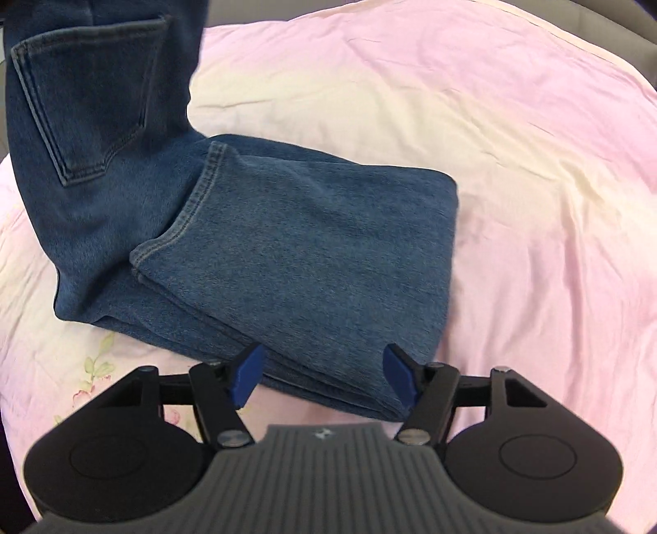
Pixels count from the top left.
Query: Estimate the true distance between the spot at <437, 167> and the spot at <333, 21>. (in centimetres) Number only.
Result: 52.2
Query: What's the depth of the spot at <369, 159> in this frame? (in centimetres) Number only.
Result: 32.9
Query: Is the spot at <333, 21> or is the spot at <437, 167> the farther one from the camera?
Result: spot at <333, 21>
Query: camera-to-spot at <175, 420> minus camera-to-spot at <301, 433>? (in centimetres) Number only.
Result: 13.0
